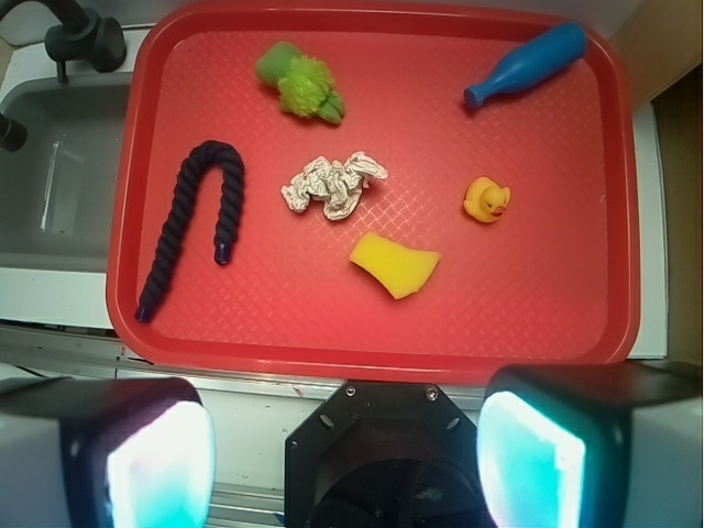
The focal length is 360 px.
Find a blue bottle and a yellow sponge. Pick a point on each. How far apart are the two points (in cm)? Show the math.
Blue bottle: at (526, 66), depth ~ 27.5 cm
Yellow sponge: at (396, 265), depth ~ 27.0 cm
Difference in the image plane ~ 19.1 cm
Depth difference = 27.5 - 27.0 = 0.5 cm
Straight-line distance = sqrt(difference in the image plane**2 + depth difference**2) = sqrt(19.1**2 + 0.5**2) = 19.1 cm
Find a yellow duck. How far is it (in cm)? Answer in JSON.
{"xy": [486, 200], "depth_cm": 27.4}
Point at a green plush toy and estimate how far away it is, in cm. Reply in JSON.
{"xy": [300, 81], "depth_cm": 28.3}
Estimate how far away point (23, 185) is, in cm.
31.8
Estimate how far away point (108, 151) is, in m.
0.319
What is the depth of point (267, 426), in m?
0.284
